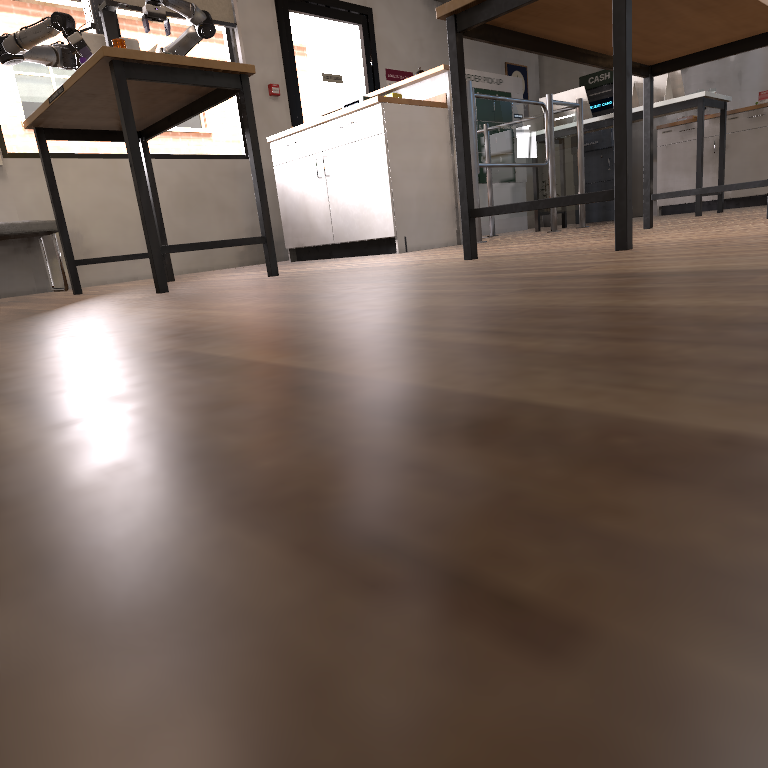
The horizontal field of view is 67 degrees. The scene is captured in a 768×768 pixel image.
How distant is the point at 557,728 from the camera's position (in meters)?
0.131

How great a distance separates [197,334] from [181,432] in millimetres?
521

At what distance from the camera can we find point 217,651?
17.0cm

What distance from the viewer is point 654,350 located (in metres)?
0.464

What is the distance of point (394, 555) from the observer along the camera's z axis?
210mm

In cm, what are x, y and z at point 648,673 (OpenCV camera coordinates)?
(6.6, 7.2, 14.4)

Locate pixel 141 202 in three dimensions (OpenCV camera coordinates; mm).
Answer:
(-864, -647, 2052)

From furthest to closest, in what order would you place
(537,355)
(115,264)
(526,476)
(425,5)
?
(425,5) > (115,264) > (537,355) > (526,476)

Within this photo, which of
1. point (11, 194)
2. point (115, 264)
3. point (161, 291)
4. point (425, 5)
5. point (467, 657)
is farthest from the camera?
point (425, 5)

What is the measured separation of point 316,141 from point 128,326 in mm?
3115

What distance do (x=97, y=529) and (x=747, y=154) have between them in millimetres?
6663

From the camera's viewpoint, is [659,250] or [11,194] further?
[11,194]

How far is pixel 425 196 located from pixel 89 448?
354.8 centimetres

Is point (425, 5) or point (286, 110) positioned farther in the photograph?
point (425, 5)

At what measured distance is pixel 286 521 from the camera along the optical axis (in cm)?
24.5

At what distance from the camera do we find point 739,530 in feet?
0.659

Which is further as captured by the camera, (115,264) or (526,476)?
(115,264)

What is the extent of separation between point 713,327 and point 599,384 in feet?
0.688

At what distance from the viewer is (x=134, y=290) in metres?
2.642

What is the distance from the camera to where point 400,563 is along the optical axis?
20.4 centimetres

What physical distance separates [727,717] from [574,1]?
2209 mm

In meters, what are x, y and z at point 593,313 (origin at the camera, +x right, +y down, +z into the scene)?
(0.242, -0.082, 0.666)

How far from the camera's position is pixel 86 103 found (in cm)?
241.8
